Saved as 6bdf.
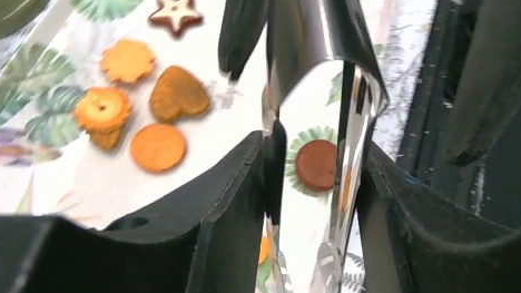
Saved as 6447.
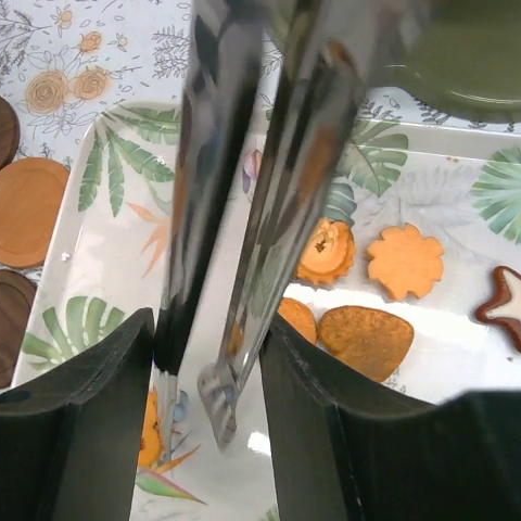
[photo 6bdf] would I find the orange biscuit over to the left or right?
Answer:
left
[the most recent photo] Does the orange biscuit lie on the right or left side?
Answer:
right
